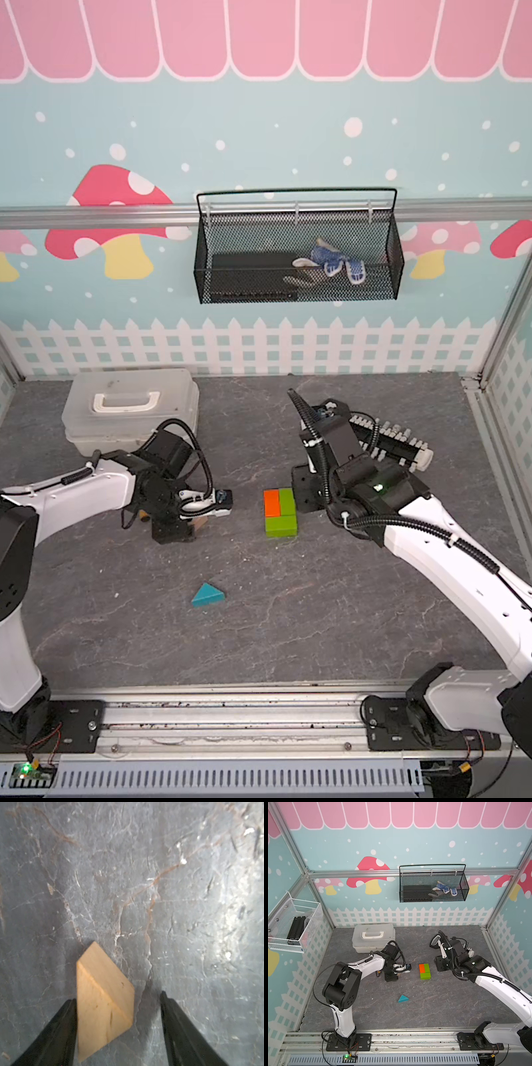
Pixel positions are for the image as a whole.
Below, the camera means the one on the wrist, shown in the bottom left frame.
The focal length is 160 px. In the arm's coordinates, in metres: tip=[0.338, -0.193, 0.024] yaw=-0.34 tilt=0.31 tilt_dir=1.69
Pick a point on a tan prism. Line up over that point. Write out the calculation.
Tan prism: pixel (104, 1003)
Going straight down, the gripper lands at: (117, 1010)
Error right in the picture ≈ -0.003 m
Error up in the picture ≈ 0.016 m
Picture right, in the arm's axes = (cos(yaw), sin(yaw)) = (cos(-0.34), sin(-0.34)) = (0.943, -0.333)
Picture up, in the arm's axes = (-sin(yaw), cos(yaw)) = (0.333, 0.943)
Move = error right × picture right + error up × picture up = -0.003 × (0.943, -0.333) + 0.016 × (0.333, 0.943) = (0.002, 0.016) m
Target = tip + move = (0.338, -0.193) + (0.002, 0.016) = (0.340, -0.177) m
Distance to move = √(0.002² + 0.016²) = 0.016 m
Lined up already (within 0.02 m)? 0.016 < 0.02, so yes
